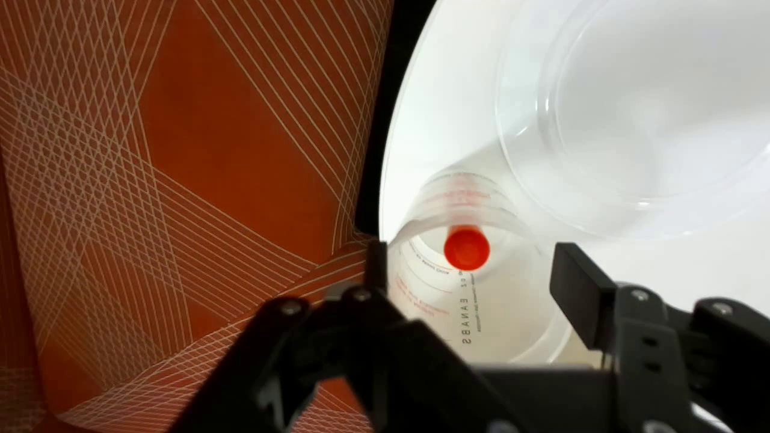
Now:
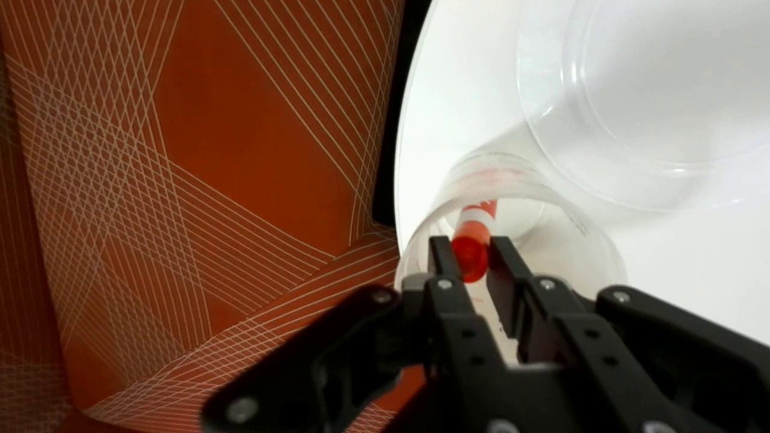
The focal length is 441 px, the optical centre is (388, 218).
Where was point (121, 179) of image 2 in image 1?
[104, 184]
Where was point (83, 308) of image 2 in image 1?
[61, 312]
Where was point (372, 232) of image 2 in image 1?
[355, 241]
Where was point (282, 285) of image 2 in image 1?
[264, 292]
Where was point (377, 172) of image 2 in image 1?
[361, 183]
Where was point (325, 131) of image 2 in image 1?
[311, 143]
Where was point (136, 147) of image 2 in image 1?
[119, 153]
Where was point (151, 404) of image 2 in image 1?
[128, 408]
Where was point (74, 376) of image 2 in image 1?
[49, 380]
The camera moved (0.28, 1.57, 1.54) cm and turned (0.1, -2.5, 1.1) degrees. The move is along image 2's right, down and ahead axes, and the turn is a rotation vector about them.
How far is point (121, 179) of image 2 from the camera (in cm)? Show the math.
Same point in image 1: (104, 184)
Lens distortion: small
Corrected for the turn = (104, 184) rotated by (-0.1, 2.5, -1.1) degrees = (130, 191)
Parallax in y = 191 - 179 = 12 px
Pixels from centre = 191 - 218 = -27 px
Depth = (focal length * move down - pixels from centre * move ahead) / parallax = (441 * 1.57 - (-27) * 1.54) / 12 = (692.37 - (-41.58)) / 12 = 733.95 / 12 = 61.2 cm
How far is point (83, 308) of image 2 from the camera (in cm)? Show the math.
Same point in image 1: (61, 312)
Lens distortion: small
Corrected for the turn = (61, 312) rotated by (-0.1, 2.5, -1.1) degrees = (92, 316)
Parallax in x = 92 - 83 = 9 px, too small to triangulate
Estimated depth ≈ 73.2 cm
